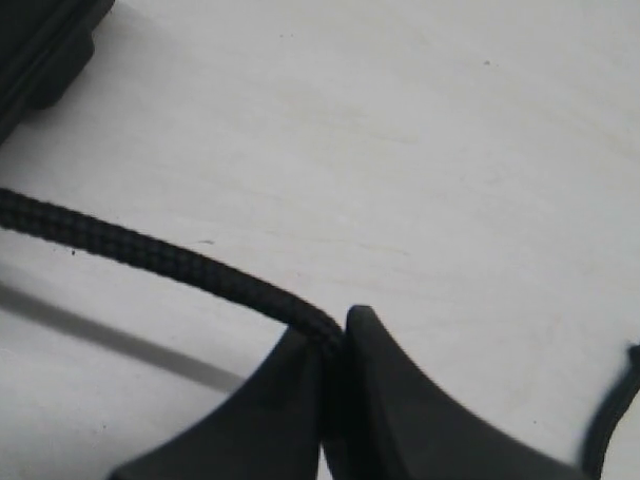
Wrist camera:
Input: At what distance from the camera does point column 639, row 61 appear? Answer in centimeters. Answer in JSON.
Output: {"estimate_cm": 33.7}
Input: Camera-to-point column 498, row 206 range? Answer in centimeters. Answer in JSON.
Output: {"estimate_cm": 23.9}
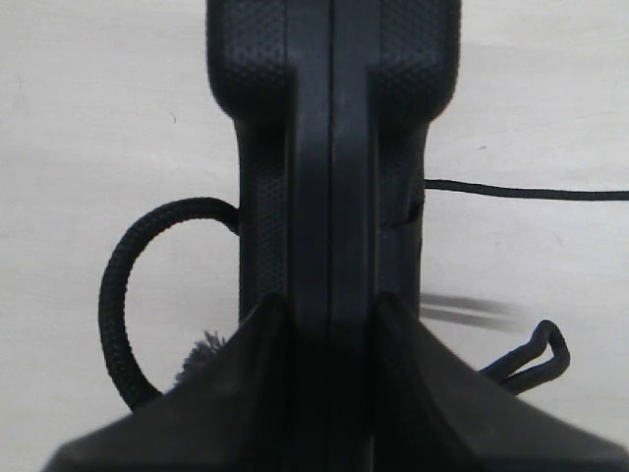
Input: At what distance from the camera does point column 514, row 131 appear? Answer in centimeters. Answer in JSON.
Output: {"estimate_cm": 30.9}
Input: Camera-to-point column 372, row 162 range? Answer in centimeters. Answer in JSON.
Output: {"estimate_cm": 10.8}
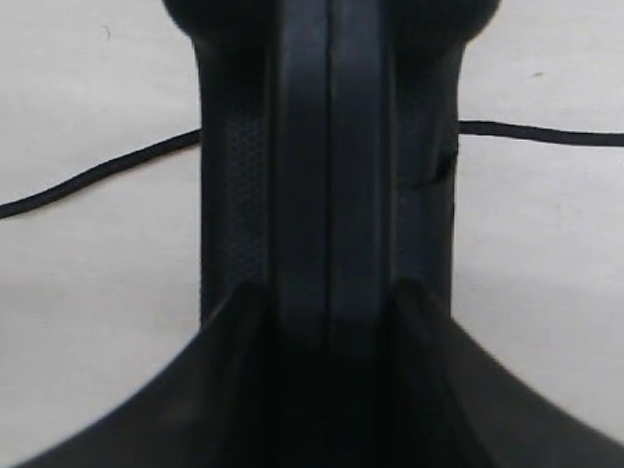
Input: At what distance from the camera does point column 208, row 85 appear? Answer in centimeters. Answer in JSON.
Output: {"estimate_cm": 13.0}
Input: Camera-to-point column 93, row 299 range? Answer in centimeters. Answer in JSON.
Output: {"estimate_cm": 34.0}
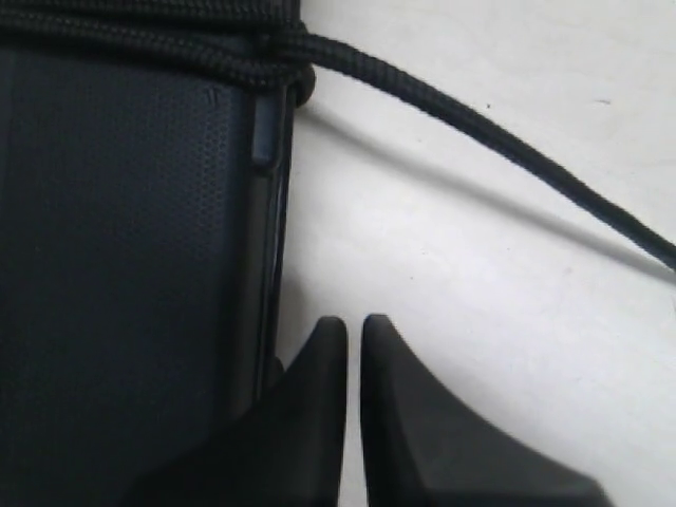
Input: At what distance from the camera does point column 371, row 343 appear? Answer in centimeters. Answer in JSON.
Output: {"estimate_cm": 10.0}
Input: Camera-to-point column 654, row 202 range? Answer in centimeters. Answer in JSON.
Output: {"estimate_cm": 18.6}
